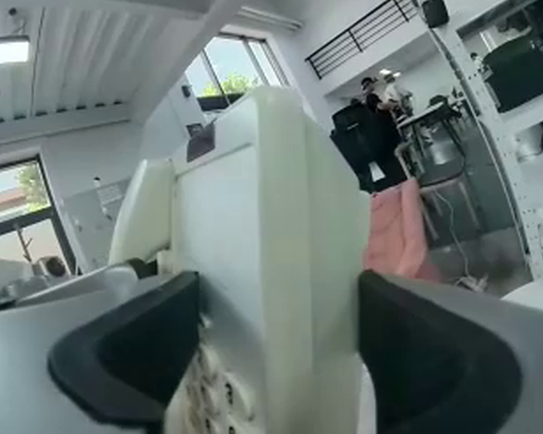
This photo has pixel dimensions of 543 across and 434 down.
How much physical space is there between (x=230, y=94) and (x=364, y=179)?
12.348 feet

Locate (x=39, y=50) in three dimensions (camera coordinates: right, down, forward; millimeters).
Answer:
(-1827, -1147, 1372)

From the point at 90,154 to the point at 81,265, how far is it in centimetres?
124.0

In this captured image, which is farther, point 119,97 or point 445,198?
point 119,97

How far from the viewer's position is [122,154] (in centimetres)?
294.3

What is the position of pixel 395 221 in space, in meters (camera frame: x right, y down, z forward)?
(0.719, 0.049, 1.489)

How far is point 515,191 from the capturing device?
771 mm

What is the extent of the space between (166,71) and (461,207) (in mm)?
2962

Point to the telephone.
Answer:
(261, 373)

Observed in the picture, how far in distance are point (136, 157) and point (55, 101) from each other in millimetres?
1167

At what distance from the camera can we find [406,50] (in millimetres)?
5194

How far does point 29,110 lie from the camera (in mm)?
2004

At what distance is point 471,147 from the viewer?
10.017ft

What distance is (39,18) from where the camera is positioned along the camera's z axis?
1.098m

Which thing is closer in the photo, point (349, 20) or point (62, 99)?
point (62, 99)

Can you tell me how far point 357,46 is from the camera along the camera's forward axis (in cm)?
578.5

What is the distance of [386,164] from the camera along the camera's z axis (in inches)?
79.18

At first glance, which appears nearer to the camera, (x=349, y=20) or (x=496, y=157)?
(x=496, y=157)
